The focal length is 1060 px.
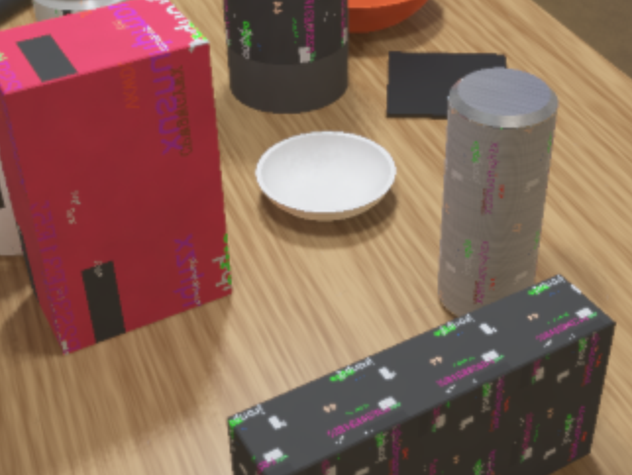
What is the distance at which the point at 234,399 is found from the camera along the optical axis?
53.8 centimetres

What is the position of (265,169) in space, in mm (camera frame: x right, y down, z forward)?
(-31, -43, 665)

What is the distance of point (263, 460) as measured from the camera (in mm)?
397

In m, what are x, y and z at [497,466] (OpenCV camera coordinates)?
(0.080, 0.100, 0.466)

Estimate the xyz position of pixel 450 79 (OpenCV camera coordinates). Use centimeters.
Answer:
(9.9, -11.6, 77.3)

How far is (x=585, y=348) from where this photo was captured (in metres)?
0.449

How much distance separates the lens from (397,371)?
431mm

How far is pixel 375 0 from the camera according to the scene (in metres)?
0.875

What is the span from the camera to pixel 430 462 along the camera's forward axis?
1.431ft

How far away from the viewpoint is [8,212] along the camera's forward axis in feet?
1.982

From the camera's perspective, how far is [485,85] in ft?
1.685

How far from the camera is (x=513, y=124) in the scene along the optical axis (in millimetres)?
491
